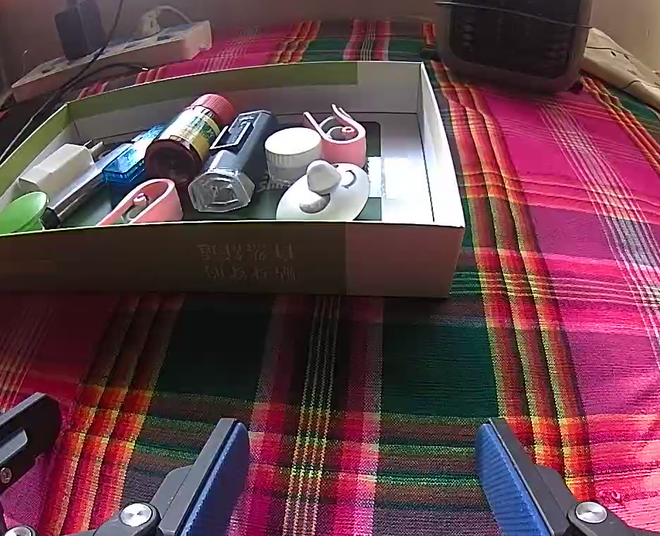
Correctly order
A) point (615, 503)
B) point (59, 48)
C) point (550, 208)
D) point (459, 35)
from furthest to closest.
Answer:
1. point (59, 48)
2. point (459, 35)
3. point (550, 208)
4. point (615, 503)

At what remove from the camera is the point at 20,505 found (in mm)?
105

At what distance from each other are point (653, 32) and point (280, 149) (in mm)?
509

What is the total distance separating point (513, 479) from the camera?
7.9 centimetres

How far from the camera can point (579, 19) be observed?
243mm

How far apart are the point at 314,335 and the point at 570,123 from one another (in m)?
0.247

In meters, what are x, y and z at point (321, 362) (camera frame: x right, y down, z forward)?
(-0.003, 0.031, 0.140)

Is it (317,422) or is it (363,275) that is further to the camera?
(363,275)

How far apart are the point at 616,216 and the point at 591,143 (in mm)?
84

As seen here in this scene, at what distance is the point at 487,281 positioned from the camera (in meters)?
0.160

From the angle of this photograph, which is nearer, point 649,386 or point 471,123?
point 649,386

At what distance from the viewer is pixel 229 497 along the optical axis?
0.292 feet

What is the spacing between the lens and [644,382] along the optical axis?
123 mm

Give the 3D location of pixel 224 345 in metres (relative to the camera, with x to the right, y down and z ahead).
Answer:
(-0.037, 0.026, 0.147)

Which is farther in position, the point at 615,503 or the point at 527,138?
the point at 527,138

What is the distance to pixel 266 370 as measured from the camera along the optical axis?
0.139 metres

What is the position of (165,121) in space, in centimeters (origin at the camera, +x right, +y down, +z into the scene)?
(-10.9, -9.8, 26.3)

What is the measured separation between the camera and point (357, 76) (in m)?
0.240

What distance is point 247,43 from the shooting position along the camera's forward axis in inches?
16.26

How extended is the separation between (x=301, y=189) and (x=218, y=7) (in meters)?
0.424

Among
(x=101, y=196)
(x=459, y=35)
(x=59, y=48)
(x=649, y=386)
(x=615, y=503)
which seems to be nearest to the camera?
(x=615, y=503)

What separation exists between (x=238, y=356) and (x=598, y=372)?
12.6cm

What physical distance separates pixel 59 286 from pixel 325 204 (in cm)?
12.2
